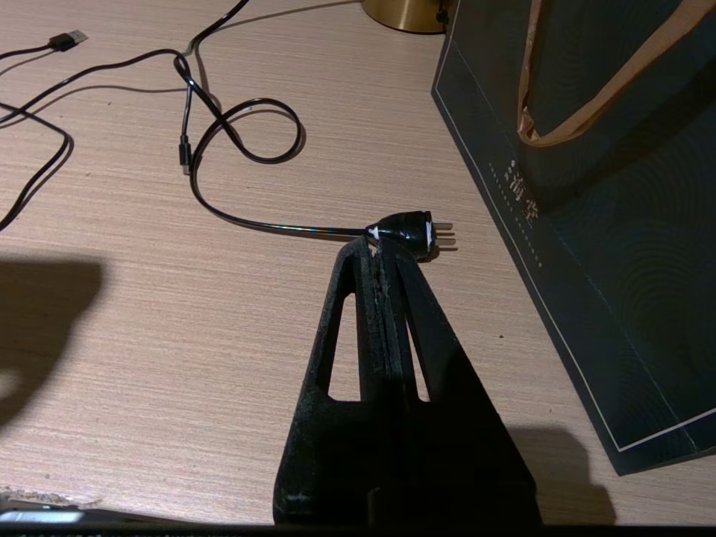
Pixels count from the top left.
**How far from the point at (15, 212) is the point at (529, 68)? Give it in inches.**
roughly 13.3 inches

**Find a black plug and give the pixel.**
(410, 230)

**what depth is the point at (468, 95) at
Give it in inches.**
roughly 14.4 inches

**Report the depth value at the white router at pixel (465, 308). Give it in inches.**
not in this picture

